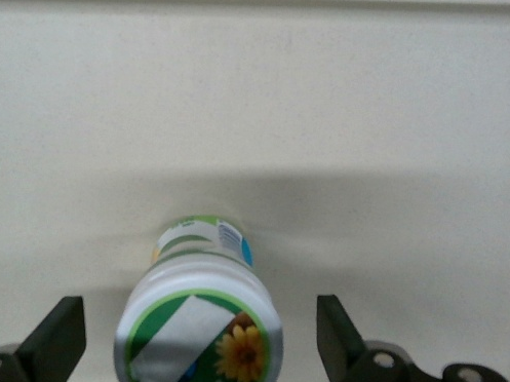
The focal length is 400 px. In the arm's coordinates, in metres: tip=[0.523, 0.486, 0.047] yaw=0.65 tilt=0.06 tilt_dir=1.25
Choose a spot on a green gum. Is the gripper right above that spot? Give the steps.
Green gum: at (199, 338)
Where the gripper would land: (202, 298)
Offset right in the image ≈ 0.000 m
Offset up in the image ≈ 0.000 m
Image right, in the arm's axes = (cos(yaw), sin(yaw)) = (cos(0.65), sin(0.65)) = (0.796, 0.605)
Image up, in the arm's axes = (-sin(yaw), cos(yaw)) = (-0.605, 0.796)
Move = offset right × image right + offset up × image up = 0.000 × (0.796, 0.605) + 0.000 × (-0.605, 0.796) = (0.000, 0.000) m
Goal = tip + move = (0.523, 0.486) + (0.000, 0.000) = (0.523, 0.486) m
Distance to move = √(0.000² + 0.000²) = 0.000 m
Lined up (within 0.02 m)? 0.000 < 0.02, so yes
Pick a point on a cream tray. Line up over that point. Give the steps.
Cream tray: at (223, 101)
Where the gripper would land: (202, 298)
Offset right in the image ≈ 0.011 m
Offset up in the image ≈ 0.080 m
Image right, in the arm's axes = (cos(yaw), sin(yaw)) = (cos(0.65), sin(0.65)) = (0.796, 0.605)
Image up, in the arm's axes = (-sin(yaw), cos(yaw)) = (-0.605, 0.796)
Move = offset right × image right + offset up × image up = 0.011 × (0.796, 0.605) + 0.080 × (-0.605, 0.796) = (-0.040, 0.070) m
Goal = tip + move = (0.523, 0.486) + (-0.040, 0.070) = (0.483, 0.556) m
Distance to move = √((-0.040)² + 0.070²) = 0.081 m
Lined up before the move (within 0.02 m)? 0.081 ≥ 0.02, so no
